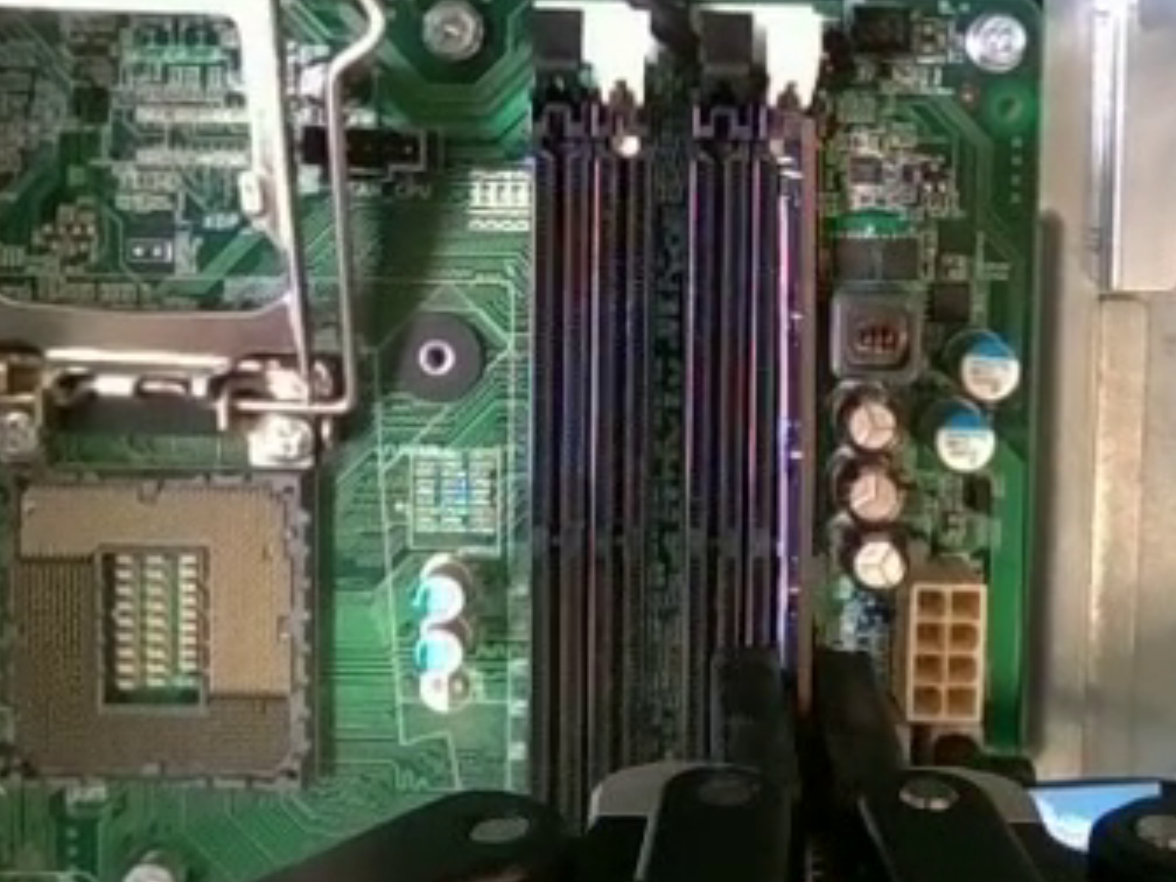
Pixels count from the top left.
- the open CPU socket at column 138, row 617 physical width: 4.0 cm
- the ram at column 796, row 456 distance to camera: 17.3 cm
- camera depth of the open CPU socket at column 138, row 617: 18.4 cm
